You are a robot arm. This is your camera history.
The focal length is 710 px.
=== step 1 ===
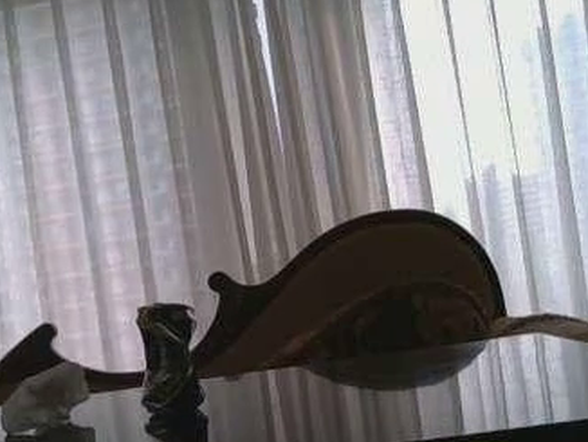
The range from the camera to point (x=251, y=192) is 267 cm.
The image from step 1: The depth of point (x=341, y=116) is 272 cm.
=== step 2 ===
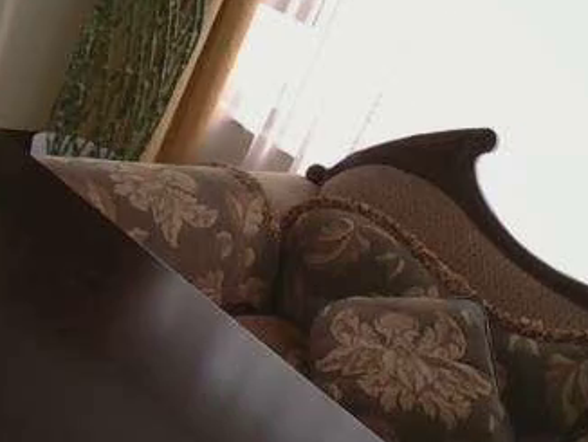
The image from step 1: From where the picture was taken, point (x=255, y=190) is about 268 cm away.
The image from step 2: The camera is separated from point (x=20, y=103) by 266 cm.
